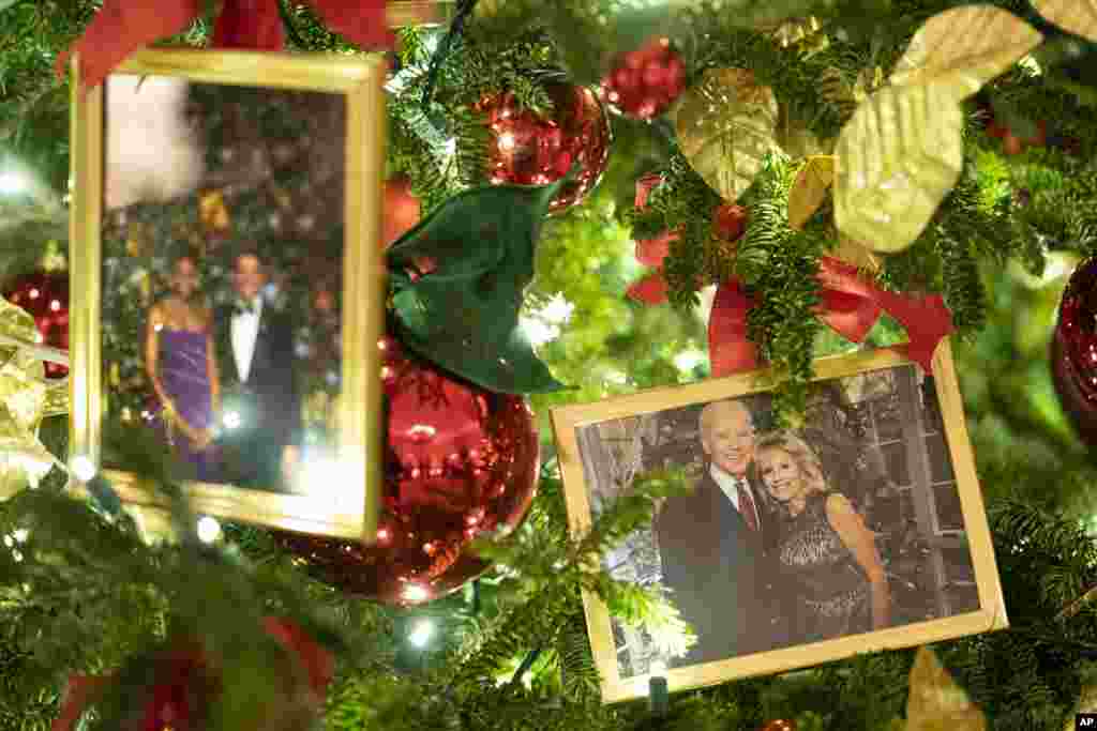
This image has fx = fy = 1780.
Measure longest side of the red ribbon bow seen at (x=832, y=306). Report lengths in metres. 0.14 metres
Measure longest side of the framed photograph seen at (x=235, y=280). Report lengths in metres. 0.17 metres
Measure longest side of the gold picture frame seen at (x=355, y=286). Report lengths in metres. 0.17 metres
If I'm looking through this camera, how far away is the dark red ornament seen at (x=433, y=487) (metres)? 0.69 metres
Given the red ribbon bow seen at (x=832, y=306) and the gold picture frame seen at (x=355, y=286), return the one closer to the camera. the gold picture frame
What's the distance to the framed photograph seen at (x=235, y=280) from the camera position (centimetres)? 66 centimetres
